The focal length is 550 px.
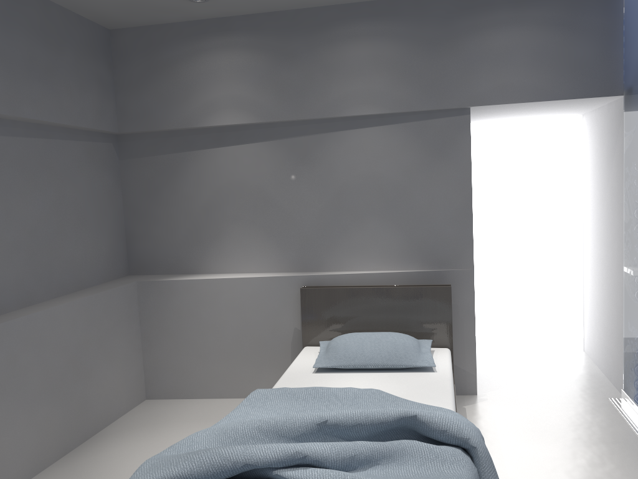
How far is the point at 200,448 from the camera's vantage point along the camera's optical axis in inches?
91.2

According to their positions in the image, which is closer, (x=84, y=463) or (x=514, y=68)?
(x=84, y=463)

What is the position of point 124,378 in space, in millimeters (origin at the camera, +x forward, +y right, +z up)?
(3897, -1369, -982)

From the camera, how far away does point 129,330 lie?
3.97 meters

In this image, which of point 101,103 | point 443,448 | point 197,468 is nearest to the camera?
point 197,468

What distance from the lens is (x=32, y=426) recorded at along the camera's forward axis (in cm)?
307

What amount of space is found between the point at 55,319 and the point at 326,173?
78.5 inches

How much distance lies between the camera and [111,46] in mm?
4082

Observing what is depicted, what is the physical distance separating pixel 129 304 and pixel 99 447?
1.00 metres

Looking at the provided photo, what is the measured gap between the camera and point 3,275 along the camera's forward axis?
3118 mm

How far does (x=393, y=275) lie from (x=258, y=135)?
4.63 ft

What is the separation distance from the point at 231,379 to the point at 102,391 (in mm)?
889

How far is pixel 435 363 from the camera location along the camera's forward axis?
335 cm

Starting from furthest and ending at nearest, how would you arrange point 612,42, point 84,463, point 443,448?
point 612,42
point 84,463
point 443,448

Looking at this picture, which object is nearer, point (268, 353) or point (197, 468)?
point (197, 468)

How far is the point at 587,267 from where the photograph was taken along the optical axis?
14.9 ft

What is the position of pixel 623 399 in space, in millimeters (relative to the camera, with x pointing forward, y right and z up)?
(3660, 2020, -1058)

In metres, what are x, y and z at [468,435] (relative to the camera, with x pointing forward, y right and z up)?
(2.14, 0.58, -0.76)

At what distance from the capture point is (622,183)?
12.0ft

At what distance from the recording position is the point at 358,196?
3.93 metres

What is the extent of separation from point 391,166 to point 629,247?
5.25 feet

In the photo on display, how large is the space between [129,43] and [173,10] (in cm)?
54
